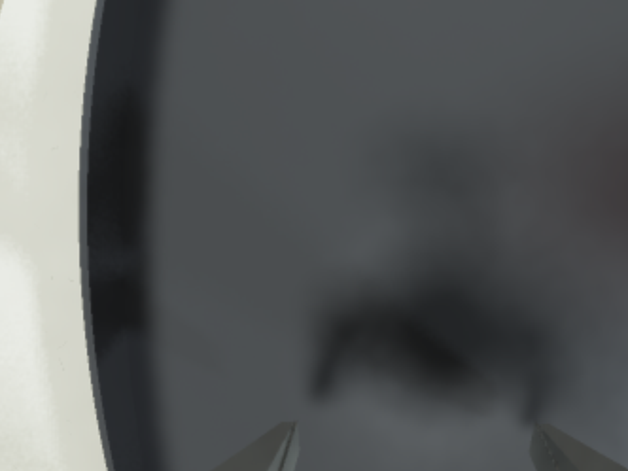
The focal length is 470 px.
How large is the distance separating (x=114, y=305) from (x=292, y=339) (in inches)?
2.27

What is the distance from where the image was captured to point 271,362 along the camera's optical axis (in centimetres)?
13.2

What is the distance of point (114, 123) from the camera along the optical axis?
12.8cm

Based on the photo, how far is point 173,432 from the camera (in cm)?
14.6

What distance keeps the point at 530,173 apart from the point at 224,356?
100 mm

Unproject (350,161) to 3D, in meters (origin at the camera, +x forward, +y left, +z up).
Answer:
(0.118, -0.009, 0.019)

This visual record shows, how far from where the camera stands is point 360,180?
118mm

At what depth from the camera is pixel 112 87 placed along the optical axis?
124 millimetres

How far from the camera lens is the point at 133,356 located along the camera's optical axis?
0.145m

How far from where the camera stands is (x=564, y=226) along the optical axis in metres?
0.106

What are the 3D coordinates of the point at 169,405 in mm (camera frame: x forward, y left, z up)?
(144, 49, -56)

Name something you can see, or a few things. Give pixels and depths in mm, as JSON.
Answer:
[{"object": "tray", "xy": [462, 199], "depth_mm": 112}]

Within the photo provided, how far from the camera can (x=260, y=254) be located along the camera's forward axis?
0.127m
